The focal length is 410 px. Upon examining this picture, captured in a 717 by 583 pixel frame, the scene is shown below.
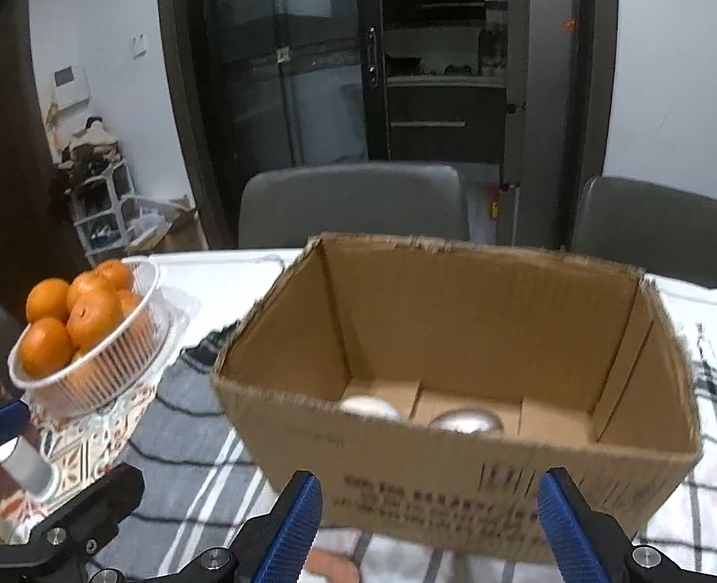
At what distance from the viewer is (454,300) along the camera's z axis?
28.2cm

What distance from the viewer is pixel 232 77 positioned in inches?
55.80

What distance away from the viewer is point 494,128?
9.398ft

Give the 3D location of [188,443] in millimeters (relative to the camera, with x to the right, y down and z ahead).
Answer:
(-164, 132, 341)

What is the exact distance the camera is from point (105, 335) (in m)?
0.382

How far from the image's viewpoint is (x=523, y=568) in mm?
205

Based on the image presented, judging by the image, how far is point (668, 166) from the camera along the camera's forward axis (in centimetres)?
100.9

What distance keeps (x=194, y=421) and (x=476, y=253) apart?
0.299 meters

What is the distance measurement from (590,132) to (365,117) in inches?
29.49

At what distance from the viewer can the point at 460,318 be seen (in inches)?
11.35

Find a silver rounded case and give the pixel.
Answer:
(466,422)

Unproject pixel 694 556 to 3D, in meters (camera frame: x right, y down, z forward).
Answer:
(0.237, 0.181, 0.170)

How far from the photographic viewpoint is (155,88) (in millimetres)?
1387

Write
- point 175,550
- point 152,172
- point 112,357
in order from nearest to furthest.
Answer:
point 175,550, point 112,357, point 152,172

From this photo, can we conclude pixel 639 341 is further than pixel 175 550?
No

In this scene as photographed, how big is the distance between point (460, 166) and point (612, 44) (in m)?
2.221

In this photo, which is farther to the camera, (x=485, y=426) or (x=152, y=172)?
(x=152, y=172)

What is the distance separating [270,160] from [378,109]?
498 millimetres
